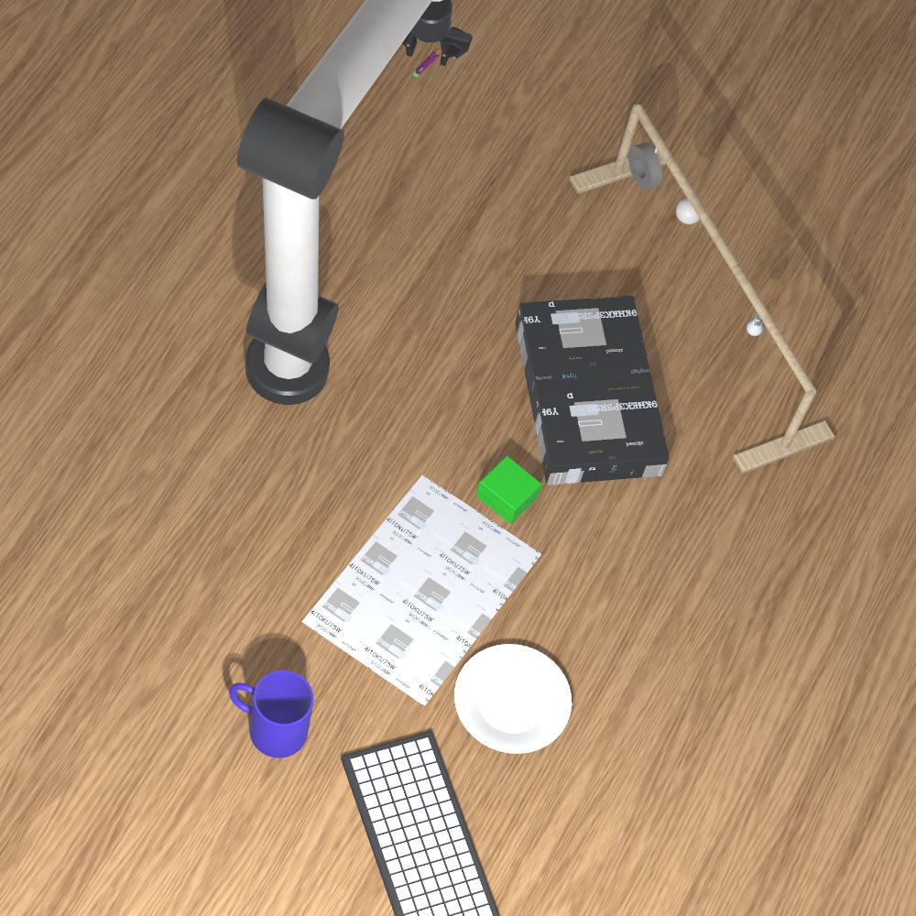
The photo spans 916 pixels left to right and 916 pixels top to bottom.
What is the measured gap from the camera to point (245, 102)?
12.281 ft

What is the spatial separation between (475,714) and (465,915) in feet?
0.95

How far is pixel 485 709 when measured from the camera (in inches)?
129.28

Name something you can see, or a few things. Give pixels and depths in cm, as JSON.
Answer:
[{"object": "mug", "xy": [278, 712], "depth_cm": 324.4}, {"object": "plate", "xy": [513, 698], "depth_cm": 329.7}]

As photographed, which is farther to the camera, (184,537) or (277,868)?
(184,537)

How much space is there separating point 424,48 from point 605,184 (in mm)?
378

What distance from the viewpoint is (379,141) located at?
3738 mm

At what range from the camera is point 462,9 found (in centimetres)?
388.8

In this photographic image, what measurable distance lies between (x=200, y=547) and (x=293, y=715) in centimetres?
28.7

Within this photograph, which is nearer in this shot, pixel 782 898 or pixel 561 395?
pixel 782 898

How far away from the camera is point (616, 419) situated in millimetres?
3475

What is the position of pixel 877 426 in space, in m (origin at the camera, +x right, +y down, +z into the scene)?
(0.634, -0.048, 3.593)

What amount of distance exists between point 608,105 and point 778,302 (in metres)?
0.44

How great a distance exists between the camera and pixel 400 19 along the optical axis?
3111 millimetres

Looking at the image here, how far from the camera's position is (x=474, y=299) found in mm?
3615

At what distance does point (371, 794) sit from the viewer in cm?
319.2

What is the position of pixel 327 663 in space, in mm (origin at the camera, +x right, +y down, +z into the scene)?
(-181, 284, 3293)
